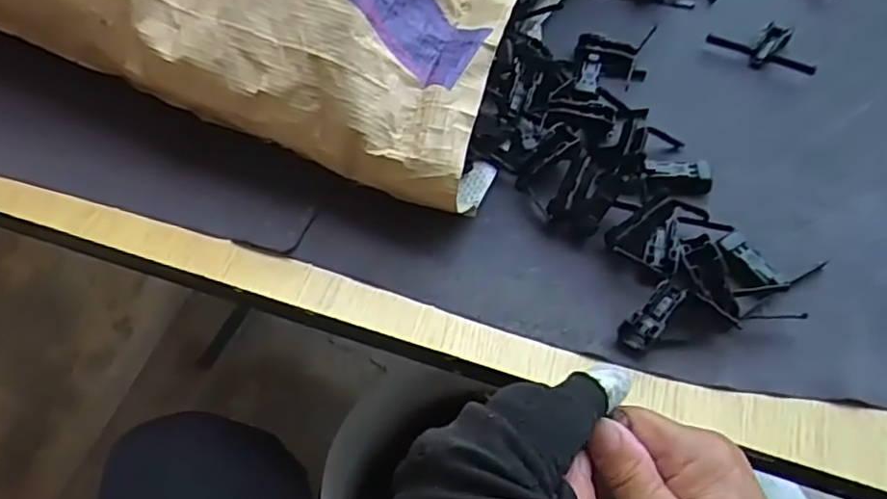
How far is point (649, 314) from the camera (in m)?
0.38
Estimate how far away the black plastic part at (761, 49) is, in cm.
53.8
